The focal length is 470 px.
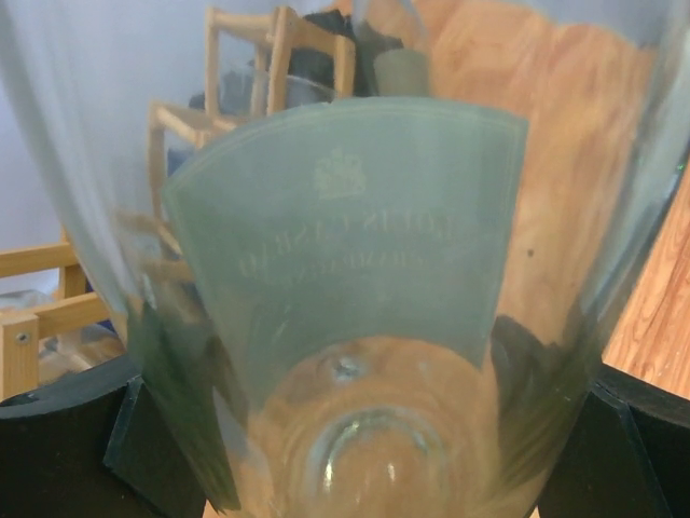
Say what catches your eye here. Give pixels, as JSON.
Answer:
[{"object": "wine bottle", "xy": [343, 216]}]

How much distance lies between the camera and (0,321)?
27.7 centimetres

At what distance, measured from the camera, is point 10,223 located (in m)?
0.59

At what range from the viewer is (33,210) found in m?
0.60

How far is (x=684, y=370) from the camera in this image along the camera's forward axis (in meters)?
0.38

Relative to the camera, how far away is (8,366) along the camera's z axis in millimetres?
281

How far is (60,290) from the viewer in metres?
0.42

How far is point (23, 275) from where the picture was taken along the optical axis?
1.322 feet

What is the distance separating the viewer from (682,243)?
1.475 feet
